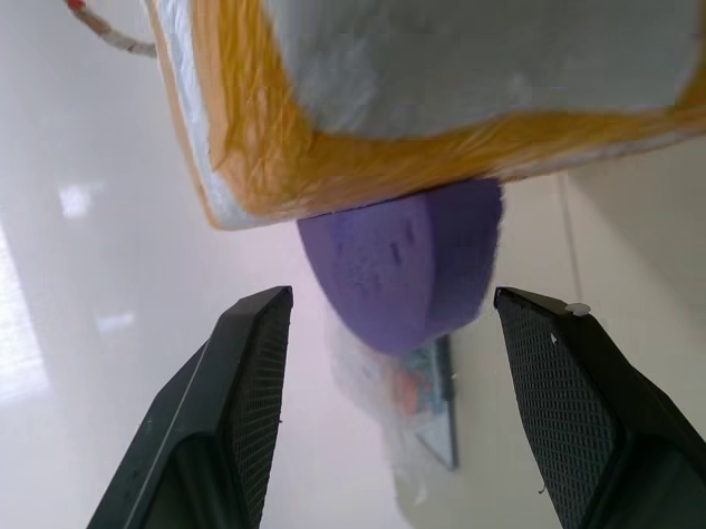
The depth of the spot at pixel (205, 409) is 6.2 cm.
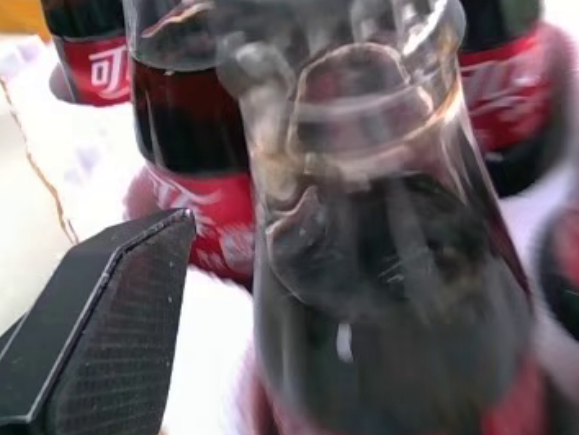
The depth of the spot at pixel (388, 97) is 8.5 cm.
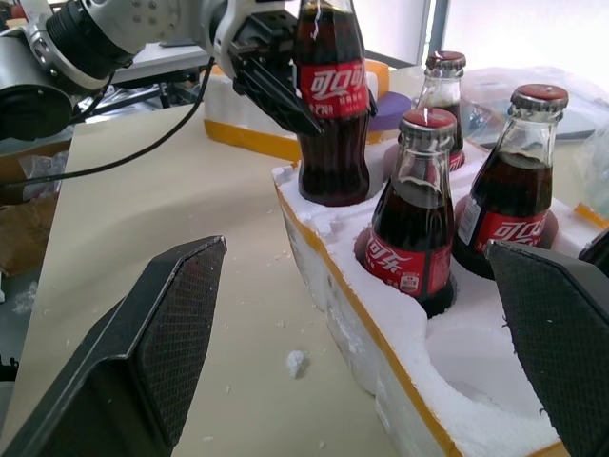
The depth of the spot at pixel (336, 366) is 28.7 cm.
